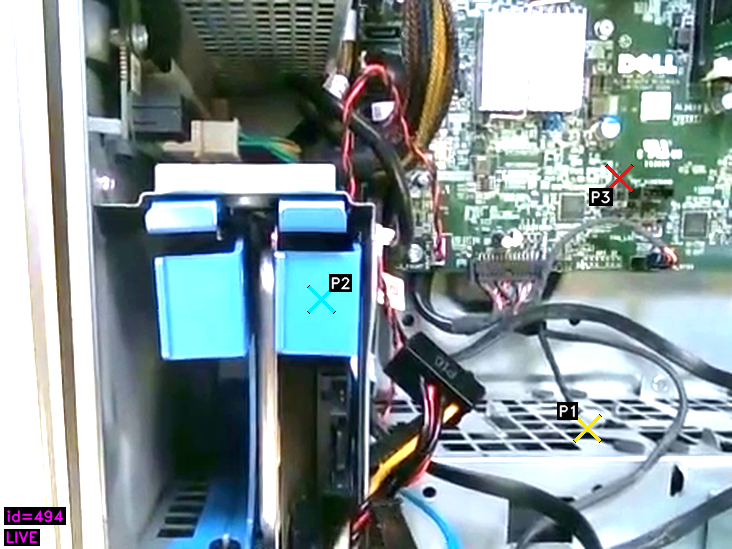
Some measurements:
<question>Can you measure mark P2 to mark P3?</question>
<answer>20.2 centimeters.</answer>
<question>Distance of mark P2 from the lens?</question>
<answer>16.1 centimeters.</answer>
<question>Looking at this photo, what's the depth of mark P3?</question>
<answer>29.1 centimeters.</answer>
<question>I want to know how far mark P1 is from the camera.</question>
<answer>26.2 centimeters.</answer>
